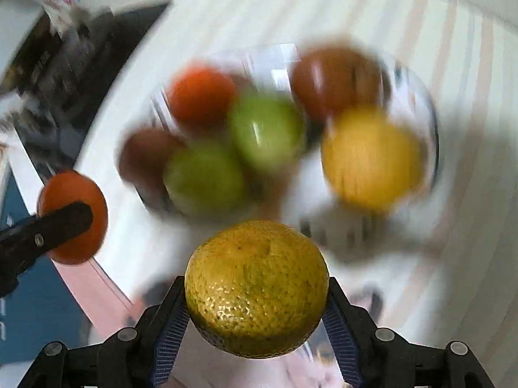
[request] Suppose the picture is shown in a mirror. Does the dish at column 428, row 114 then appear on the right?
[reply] No.
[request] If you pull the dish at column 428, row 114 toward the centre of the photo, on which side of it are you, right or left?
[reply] Left.
